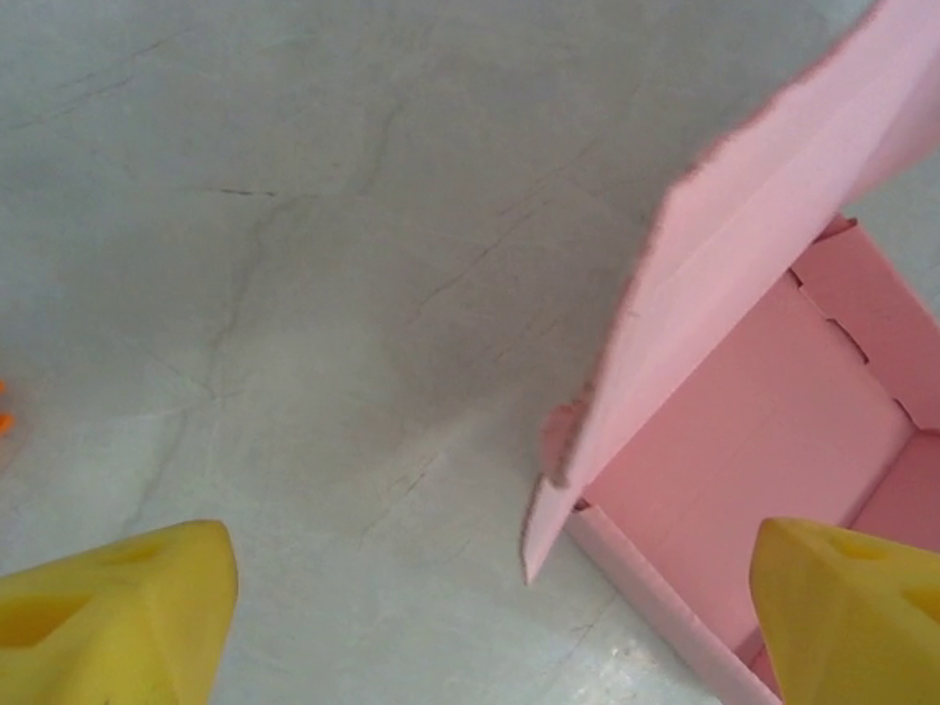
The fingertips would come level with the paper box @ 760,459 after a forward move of 5.3 in.
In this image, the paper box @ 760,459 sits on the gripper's right.
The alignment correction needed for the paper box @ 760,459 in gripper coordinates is 4.3 in to the right and 3.6 in down.
